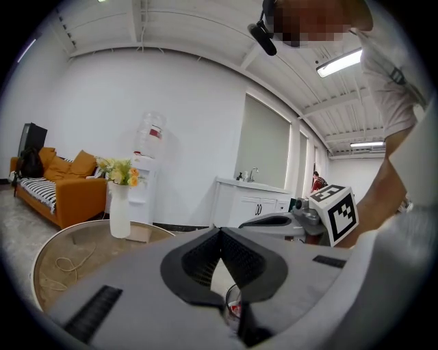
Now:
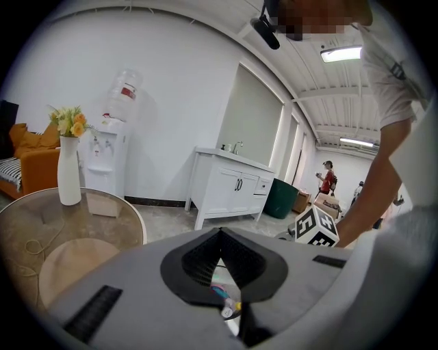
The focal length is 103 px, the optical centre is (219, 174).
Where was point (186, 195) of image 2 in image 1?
[209, 221]
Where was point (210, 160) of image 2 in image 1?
[231, 191]
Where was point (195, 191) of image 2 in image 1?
[217, 217]
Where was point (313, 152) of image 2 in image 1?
[326, 163]
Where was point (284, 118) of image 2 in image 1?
[293, 136]
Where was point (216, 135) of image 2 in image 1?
[233, 164]
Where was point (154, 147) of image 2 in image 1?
[180, 179]
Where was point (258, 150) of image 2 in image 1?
[272, 171]
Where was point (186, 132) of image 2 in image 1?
[207, 164]
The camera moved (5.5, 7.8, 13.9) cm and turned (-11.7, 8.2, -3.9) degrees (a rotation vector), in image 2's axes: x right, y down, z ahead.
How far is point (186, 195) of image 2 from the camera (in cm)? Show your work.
Match in image 1: (209, 221)
Lens distortion: small
With the camera's turn undone = (209, 221) rotated by (11.7, -8.2, 3.9) degrees = (193, 197)
Disparity in x = 193 − 186 = 7 px, too small to triangulate
Depth ≈ 129.7 cm
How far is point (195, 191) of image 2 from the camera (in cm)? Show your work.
Match in image 1: (217, 217)
Lens distortion: small
With the camera's turn undone = (217, 217) rotated by (11.7, -8.2, 3.9) degrees = (201, 194)
Disparity in x = 201 − 195 = 6 px, too small to triangulate
Depth ≈ 112.1 cm
